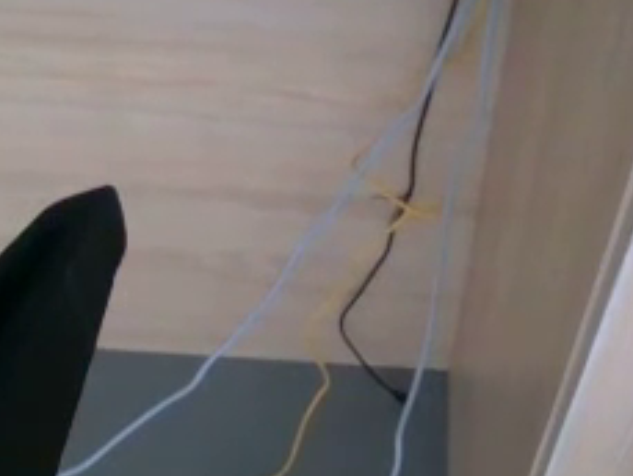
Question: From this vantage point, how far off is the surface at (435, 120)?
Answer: about 39.6 inches

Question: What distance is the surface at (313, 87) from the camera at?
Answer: about 39.6 inches

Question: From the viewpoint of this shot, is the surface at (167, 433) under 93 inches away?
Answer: yes

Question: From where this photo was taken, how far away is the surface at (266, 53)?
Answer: about 38.8 inches

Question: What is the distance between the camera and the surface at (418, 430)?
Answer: about 49.9 inches

